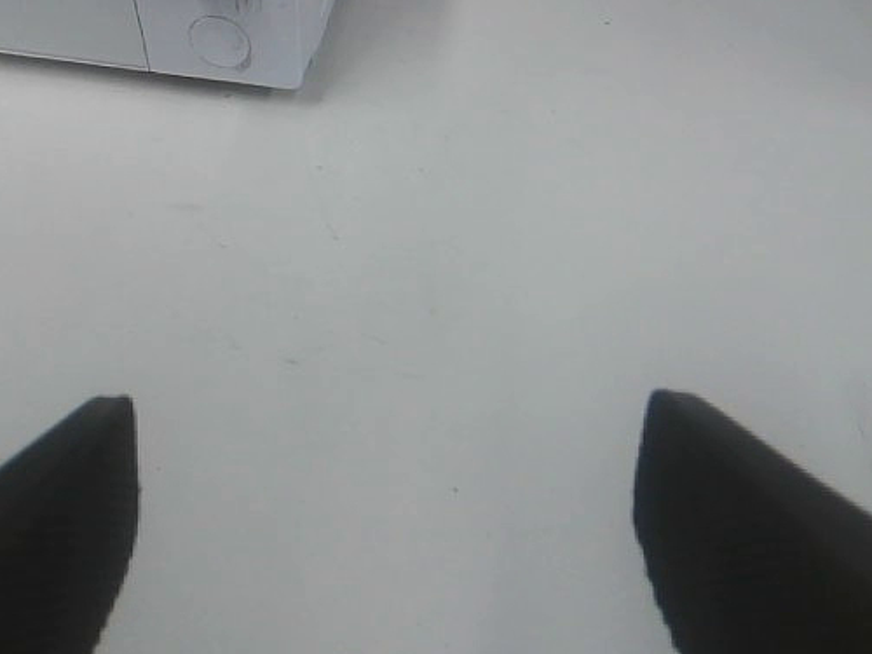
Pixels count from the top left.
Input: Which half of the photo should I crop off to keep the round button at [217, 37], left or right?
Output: right
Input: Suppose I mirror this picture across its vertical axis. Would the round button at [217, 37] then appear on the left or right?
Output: right
